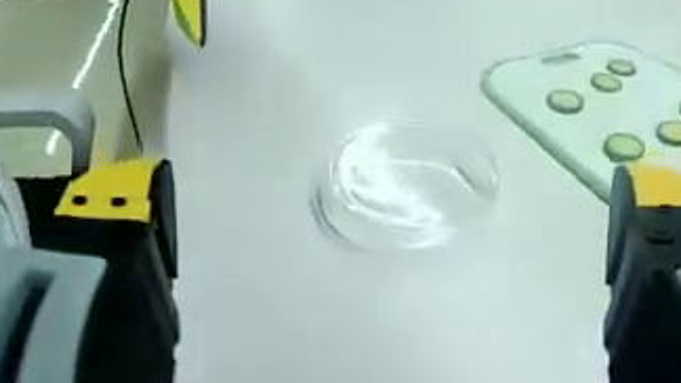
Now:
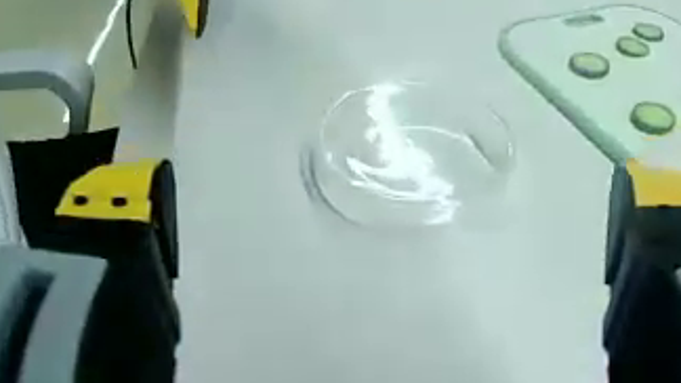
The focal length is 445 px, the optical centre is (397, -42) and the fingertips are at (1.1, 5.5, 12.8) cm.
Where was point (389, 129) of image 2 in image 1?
[385, 164]
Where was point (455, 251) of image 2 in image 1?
[446, 273]
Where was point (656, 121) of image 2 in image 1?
[627, 150]
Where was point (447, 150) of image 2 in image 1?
[438, 182]
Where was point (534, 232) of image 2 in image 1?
[518, 252]
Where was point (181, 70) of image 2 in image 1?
[171, 103]
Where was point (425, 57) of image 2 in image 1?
[411, 96]
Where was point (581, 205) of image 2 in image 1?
[559, 229]
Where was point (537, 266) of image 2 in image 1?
[521, 281]
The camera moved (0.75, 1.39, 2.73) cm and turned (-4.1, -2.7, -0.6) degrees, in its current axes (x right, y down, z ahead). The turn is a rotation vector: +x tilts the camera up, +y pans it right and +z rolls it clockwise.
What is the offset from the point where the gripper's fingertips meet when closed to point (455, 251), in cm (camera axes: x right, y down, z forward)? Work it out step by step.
Match in image 1: (446, 273)
Lens distortion: too large to triangulate
Depth by eye ≈ 16.3 cm
Right of the camera ≈ 2.5 cm
Down from the camera ≈ 12.9 cm
Offset = (right, down, depth) − fingertips = (2.5, 12.9, 16.3) − (1.1, 5.5, 12.8) = (1.4, 7.4, 3.5) cm
Between the fingers? no
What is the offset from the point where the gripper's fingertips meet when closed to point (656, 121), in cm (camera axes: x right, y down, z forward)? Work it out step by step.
Match in image 1: (627, 150)
Lens distortion: too large to triangulate
Depth by eye ≈ 23.2 cm
Right of the camera ≈ 16.3 cm
Down from the camera ≈ 10.3 cm
Offset = (right, down, depth) − fingertips = (16.3, 10.3, 23.2) − (1.1, 5.5, 12.8) = (15.2, 4.8, 10.4) cm
Between the fingers? no
